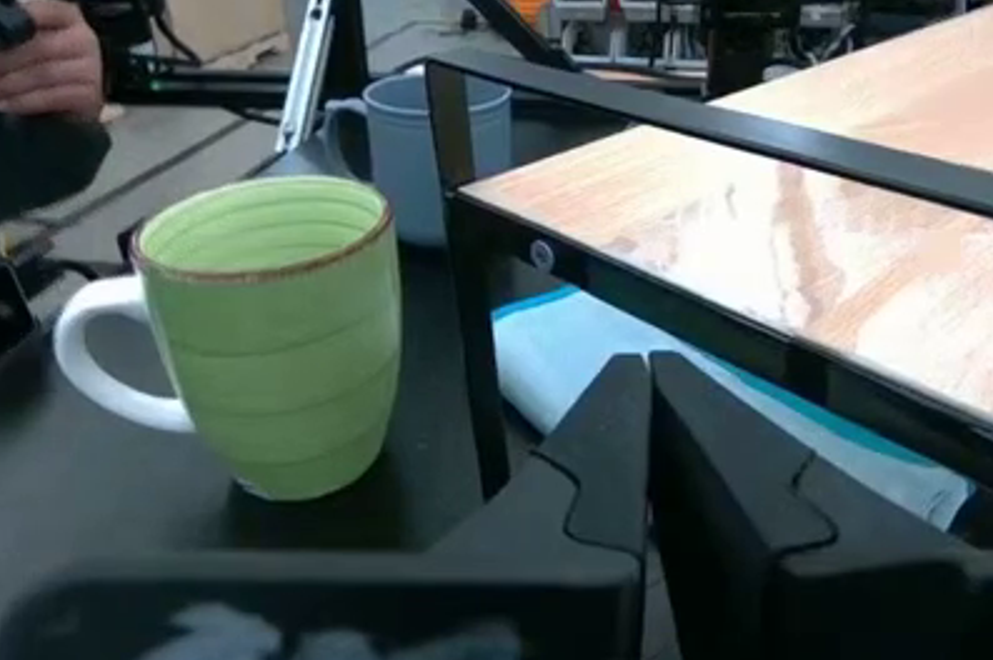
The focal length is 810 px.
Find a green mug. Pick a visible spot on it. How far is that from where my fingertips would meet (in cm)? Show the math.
Where the fingertips would meet: at (642, 381), depth ≈ 10.9 cm
Green mug: at (271, 368), depth ≈ 27.0 cm
Forward = object depth - fingertip depth = 27.0 - 10.9 = 16.1 cm
Right of the fingertips ≈ -10.8 cm
Down from the fingertips ≈ 2.3 cm
Straight-line distance = √(forward² + right² + down²) = √(16.1² + (-10.8)² + 2.3²) = 19.5 cm
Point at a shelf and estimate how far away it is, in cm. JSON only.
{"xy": [961, 243], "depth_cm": 17.1}
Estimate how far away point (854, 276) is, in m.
0.159
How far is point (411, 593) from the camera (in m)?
0.034
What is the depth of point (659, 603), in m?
0.266
